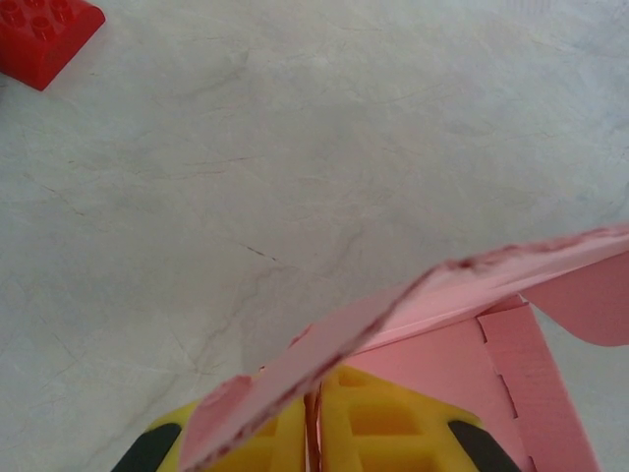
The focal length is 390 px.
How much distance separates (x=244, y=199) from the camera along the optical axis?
0.737ft

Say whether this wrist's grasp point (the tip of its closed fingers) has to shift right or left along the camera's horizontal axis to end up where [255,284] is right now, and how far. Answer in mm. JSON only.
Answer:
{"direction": "left", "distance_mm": 30}

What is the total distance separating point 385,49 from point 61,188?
24.8cm

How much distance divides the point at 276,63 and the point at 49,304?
0.655 feet

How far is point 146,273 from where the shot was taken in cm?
19.5

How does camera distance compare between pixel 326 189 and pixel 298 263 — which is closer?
pixel 298 263

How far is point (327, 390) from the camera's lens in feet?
0.243

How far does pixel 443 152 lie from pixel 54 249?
0.833 ft

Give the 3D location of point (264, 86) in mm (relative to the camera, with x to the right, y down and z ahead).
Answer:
(-29, -100, 255)

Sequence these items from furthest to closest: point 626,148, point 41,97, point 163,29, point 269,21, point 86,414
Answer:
point 626,148, point 269,21, point 163,29, point 41,97, point 86,414

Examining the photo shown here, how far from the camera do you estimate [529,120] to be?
0.328 metres

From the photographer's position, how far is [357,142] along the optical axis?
26.3 centimetres

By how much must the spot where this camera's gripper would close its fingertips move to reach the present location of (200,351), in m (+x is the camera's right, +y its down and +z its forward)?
(-0.054, 0.022, 0.098)

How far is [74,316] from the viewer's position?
0.179 metres

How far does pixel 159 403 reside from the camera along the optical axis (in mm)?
178

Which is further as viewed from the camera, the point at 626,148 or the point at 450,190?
the point at 626,148

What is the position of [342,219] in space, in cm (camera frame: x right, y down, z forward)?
(2.1, -1.1, 24.0)

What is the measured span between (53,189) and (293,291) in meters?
0.135

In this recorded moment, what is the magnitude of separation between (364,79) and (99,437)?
0.271 m

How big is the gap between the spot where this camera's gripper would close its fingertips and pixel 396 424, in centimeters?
2.7

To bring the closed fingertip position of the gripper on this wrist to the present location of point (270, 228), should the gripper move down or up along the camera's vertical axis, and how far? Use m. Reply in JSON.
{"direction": "up", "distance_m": 0.040}

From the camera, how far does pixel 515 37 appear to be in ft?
1.187

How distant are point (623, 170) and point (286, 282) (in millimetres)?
336

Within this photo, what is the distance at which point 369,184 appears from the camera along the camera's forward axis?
255 mm

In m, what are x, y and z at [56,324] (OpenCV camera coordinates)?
(-0.116, 0.040, 0.176)

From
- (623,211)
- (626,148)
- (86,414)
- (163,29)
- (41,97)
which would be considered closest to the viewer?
(86,414)

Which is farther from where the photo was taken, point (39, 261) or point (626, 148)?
point (626, 148)
